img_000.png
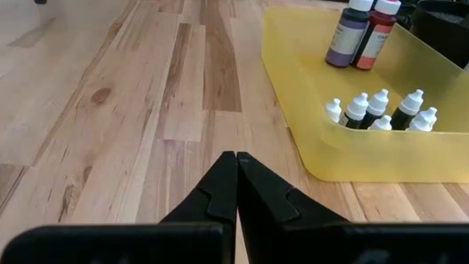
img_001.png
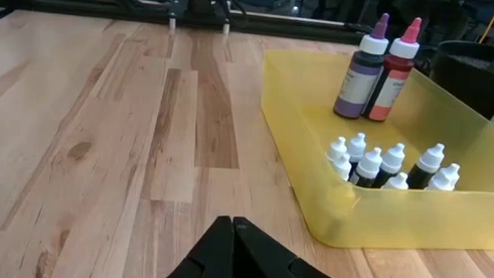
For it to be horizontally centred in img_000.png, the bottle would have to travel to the left.
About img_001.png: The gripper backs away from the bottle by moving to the left.
